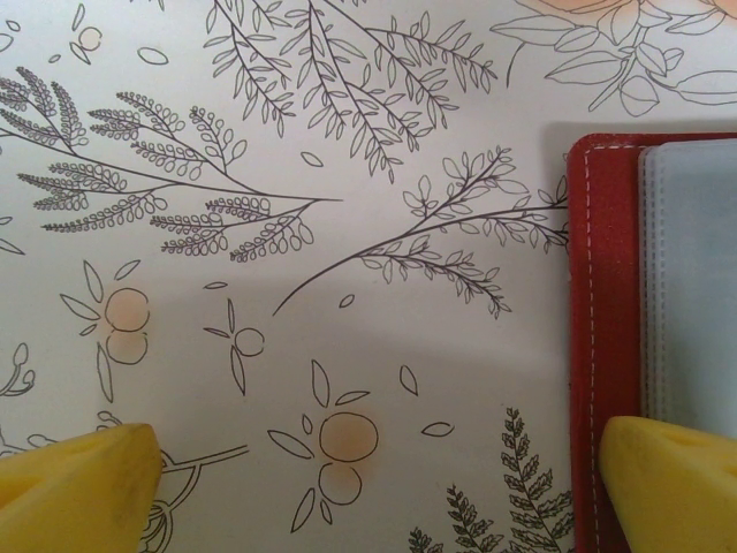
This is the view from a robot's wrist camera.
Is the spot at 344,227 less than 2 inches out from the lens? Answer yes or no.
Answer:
no
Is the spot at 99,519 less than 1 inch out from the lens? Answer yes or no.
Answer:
no
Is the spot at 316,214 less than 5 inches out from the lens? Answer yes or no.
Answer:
yes
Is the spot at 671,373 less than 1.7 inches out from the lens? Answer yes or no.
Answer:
no
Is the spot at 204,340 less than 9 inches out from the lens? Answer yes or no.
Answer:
yes
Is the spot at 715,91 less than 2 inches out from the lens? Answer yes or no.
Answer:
no
